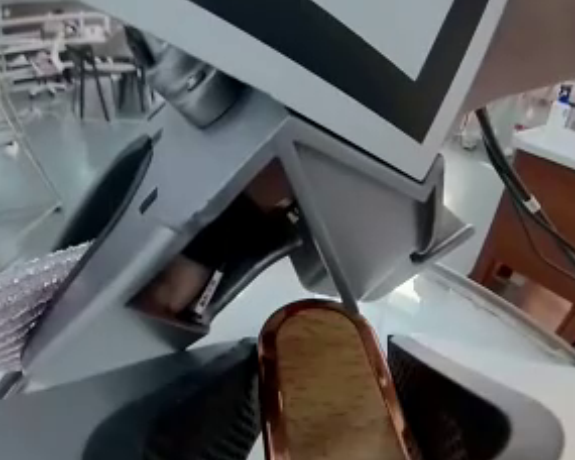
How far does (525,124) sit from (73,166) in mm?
3456

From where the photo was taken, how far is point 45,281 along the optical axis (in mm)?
108

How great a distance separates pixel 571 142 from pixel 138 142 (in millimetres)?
1060

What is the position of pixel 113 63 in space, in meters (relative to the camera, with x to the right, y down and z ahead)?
(-1.510, -1.350, 2.191)

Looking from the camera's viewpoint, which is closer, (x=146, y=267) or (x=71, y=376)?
(x=146, y=267)

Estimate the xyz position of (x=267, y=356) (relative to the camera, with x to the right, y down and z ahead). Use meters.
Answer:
(-0.005, 0.030, 0.071)

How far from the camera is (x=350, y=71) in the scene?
0.056m

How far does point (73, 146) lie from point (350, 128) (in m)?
2.233

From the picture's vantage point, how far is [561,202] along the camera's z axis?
0.615 meters

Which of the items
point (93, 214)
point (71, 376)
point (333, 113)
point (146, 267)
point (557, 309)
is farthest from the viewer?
point (557, 309)

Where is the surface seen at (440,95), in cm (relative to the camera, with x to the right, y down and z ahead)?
(3.9, -3.4, 6.7)

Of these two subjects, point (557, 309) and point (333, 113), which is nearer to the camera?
point (333, 113)

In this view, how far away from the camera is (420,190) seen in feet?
0.257

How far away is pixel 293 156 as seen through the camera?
0.062 metres

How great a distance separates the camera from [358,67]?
0.056 meters

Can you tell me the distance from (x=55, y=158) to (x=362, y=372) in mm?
2091

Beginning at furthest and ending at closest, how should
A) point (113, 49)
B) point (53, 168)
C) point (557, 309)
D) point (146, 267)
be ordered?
point (113, 49) → point (53, 168) → point (557, 309) → point (146, 267)

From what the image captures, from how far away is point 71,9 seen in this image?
3.809m

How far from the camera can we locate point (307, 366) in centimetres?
6.9

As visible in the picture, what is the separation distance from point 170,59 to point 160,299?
0.074 metres

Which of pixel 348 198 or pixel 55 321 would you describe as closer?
pixel 348 198

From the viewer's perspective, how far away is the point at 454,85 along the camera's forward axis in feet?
0.223

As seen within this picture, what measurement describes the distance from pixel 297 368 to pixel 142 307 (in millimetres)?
51
